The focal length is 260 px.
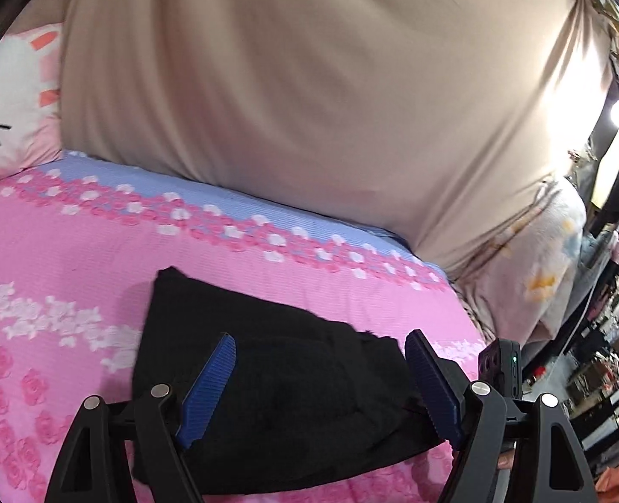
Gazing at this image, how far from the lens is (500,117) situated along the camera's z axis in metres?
0.461

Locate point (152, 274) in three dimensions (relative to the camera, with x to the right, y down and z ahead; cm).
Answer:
(-21.9, 2.9, 32.0)

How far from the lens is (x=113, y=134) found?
16.78 inches

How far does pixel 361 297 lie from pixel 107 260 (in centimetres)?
45.4

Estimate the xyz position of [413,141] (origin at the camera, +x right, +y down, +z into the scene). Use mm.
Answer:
(221, -241, 505)

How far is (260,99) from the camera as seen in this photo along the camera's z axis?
1.342ft

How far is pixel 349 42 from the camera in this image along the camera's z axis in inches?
13.09

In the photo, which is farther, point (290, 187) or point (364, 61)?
point (290, 187)

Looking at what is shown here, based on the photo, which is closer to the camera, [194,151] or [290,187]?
[194,151]

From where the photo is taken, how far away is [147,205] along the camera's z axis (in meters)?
0.428

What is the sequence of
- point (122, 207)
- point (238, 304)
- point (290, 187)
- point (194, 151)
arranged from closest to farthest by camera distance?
point (238, 304) < point (122, 207) < point (194, 151) < point (290, 187)

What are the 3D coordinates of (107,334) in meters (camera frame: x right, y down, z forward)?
(-0.227, 0.088, 0.219)

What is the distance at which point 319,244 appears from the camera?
59.9cm

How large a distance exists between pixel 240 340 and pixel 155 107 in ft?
1.536

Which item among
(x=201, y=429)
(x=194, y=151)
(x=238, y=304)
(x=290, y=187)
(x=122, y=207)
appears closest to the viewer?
(x=201, y=429)

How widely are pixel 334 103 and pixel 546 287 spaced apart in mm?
758

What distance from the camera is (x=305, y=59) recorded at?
1.166 feet

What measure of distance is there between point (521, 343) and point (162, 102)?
112.1 centimetres

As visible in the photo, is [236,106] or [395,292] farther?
[395,292]

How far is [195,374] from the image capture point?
7.9 cm

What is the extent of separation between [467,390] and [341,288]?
44.0 centimetres

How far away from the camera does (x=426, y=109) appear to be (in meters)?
0.444

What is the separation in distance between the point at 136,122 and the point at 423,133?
0.610 m
